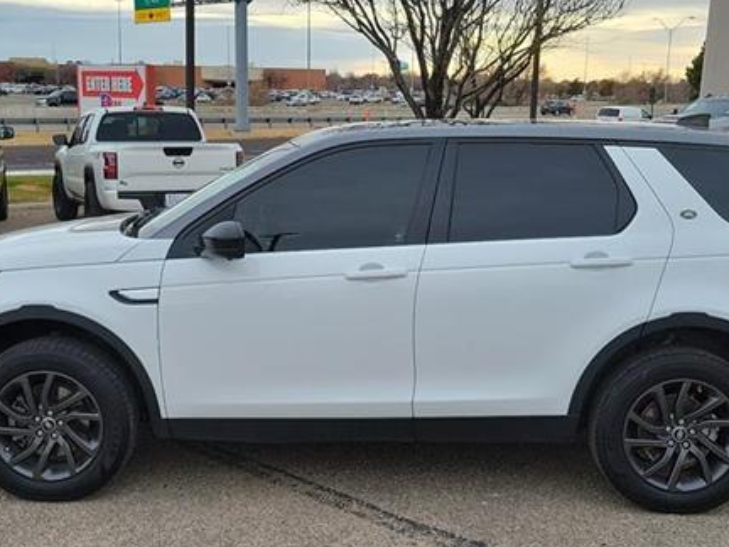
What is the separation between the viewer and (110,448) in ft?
14.3

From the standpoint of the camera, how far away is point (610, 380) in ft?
14.3

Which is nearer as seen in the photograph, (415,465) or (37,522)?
(37,522)

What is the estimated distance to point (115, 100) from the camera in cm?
2050

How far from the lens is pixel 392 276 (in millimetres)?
4275

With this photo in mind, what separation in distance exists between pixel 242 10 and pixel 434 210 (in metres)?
44.2

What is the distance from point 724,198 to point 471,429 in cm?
154

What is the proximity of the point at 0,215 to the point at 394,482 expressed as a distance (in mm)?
10781

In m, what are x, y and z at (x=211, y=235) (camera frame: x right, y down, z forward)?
(-0.65, -0.16, 4.19)

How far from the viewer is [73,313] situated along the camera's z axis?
432 centimetres

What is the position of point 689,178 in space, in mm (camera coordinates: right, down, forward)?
(1464, -428, 4442)

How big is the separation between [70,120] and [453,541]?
43.1 metres

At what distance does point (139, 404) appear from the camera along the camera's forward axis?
14.6 feet

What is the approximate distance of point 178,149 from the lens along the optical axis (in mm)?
11444

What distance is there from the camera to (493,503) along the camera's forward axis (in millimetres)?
4455

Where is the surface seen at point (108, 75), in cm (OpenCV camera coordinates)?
(-525, -406, 2041)

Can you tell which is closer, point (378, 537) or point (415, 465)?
point (378, 537)

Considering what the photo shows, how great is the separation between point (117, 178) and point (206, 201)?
24.3 ft

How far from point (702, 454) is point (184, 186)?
835cm

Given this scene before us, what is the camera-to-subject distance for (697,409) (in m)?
4.32
